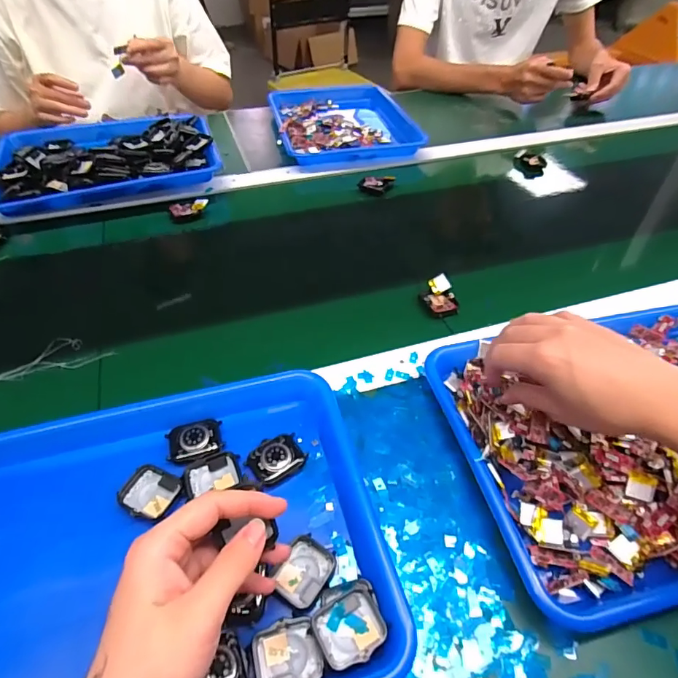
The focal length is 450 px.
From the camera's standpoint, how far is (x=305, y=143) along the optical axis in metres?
0.784

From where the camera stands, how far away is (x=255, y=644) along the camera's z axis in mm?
294

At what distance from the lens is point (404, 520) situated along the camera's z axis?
0.359 m

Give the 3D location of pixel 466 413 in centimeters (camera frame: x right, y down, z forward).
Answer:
(11.2, 6.5, 39.6)

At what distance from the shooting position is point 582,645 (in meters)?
0.305

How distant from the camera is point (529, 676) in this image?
29.6cm

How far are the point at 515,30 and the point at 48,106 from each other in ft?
3.277

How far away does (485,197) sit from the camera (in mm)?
1268

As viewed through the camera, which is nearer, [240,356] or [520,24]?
[240,356]

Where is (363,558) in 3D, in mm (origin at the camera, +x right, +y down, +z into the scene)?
(18, 160, 329)

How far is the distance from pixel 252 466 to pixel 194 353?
0.312 meters

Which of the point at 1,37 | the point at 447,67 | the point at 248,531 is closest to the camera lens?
the point at 248,531

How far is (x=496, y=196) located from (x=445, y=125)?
25.73 inches

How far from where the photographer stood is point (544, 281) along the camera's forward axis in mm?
1364

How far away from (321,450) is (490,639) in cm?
18.2

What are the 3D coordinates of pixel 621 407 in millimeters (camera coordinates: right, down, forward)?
(188, 46, 303)

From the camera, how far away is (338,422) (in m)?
0.391

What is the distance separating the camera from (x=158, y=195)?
2.209 feet

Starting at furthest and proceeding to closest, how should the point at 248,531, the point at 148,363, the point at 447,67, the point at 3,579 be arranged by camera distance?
the point at 447,67 → the point at 148,363 → the point at 3,579 → the point at 248,531

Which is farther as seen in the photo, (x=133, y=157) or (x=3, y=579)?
(x=133, y=157)

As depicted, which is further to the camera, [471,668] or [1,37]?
[1,37]

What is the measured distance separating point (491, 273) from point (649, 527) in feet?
3.968

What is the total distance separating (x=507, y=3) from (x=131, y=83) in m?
0.830
